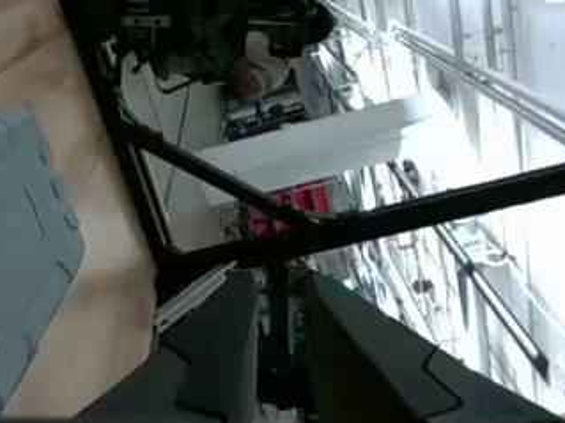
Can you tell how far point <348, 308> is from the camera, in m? 0.088 m.
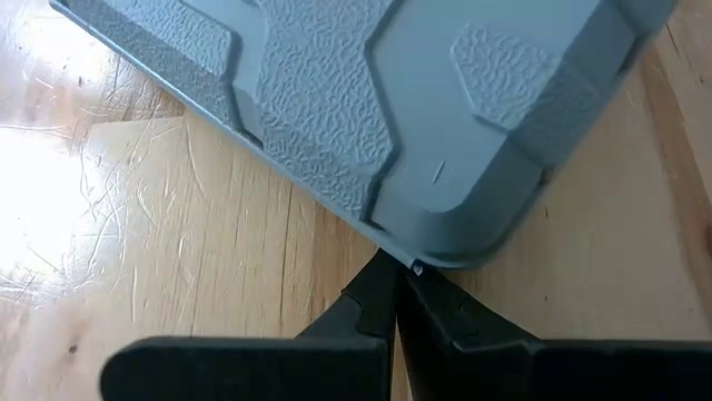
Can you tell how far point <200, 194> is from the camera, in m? 0.131 m.
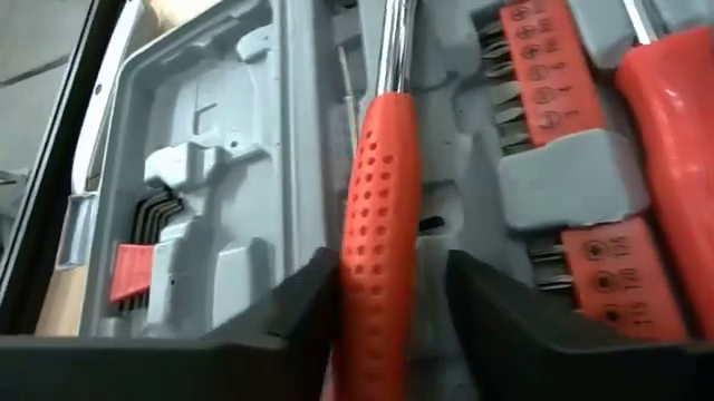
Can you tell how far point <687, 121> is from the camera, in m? 0.075 m.
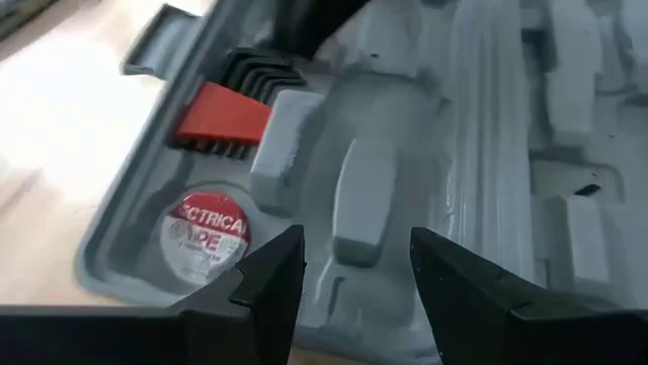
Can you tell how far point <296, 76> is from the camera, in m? 0.150 m.
